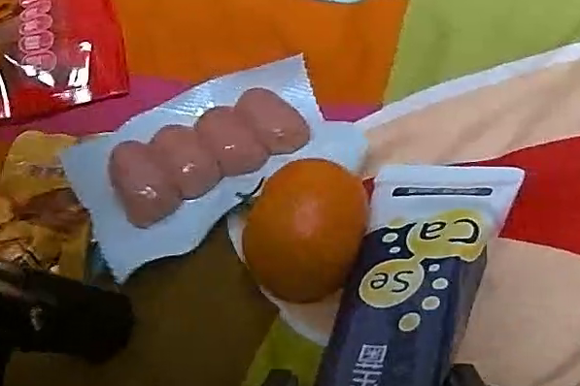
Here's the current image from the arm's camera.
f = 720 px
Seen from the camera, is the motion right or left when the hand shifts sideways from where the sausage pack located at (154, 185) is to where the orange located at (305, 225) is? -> right
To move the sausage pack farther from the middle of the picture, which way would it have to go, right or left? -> left
